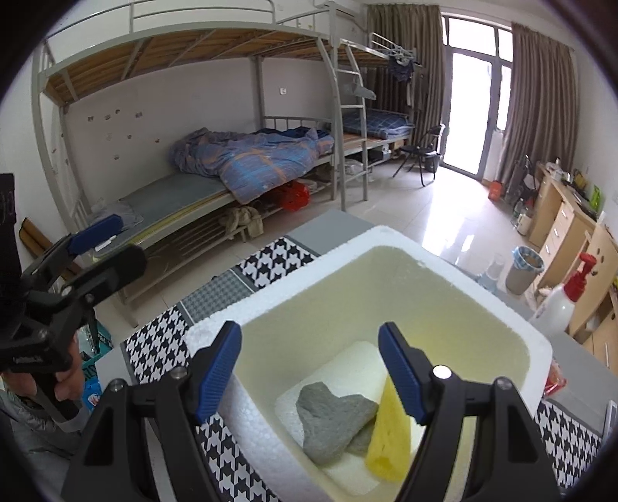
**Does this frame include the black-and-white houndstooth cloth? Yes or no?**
yes

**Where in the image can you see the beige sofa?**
This photo doesn't show any beige sofa.

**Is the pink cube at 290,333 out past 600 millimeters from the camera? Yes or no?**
I can't answer that: there isn't a pink cube in the photo.

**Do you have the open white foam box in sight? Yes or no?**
yes

